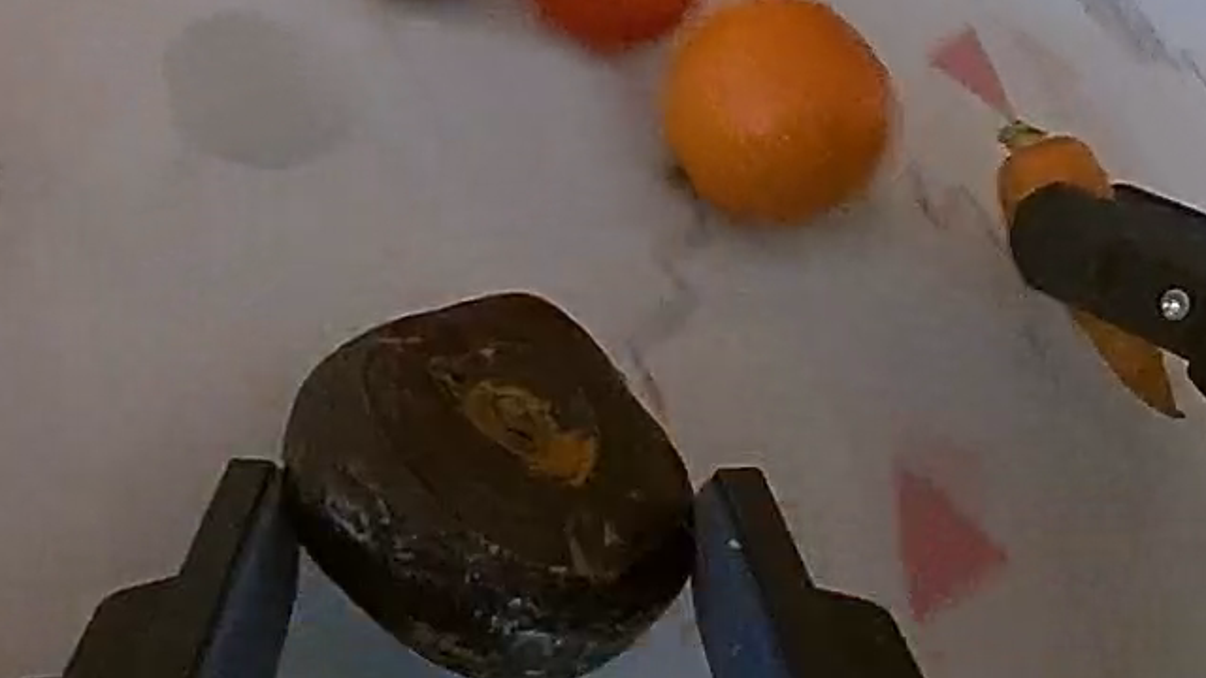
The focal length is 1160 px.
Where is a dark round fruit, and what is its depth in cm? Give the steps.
Pixel: (488, 488)
Endpoints: (359, 335), (619, 653)
Apparent span = √((619 - 359)² + (653 - 335)²) = 411 px
Actual span ≈ 4.3 cm
Distance = focal length × actual span / apparent span = 1160 × 4.3 / 411 = 12.1 cm
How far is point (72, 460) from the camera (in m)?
0.130
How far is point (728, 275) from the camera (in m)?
0.185
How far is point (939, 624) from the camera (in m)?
0.161
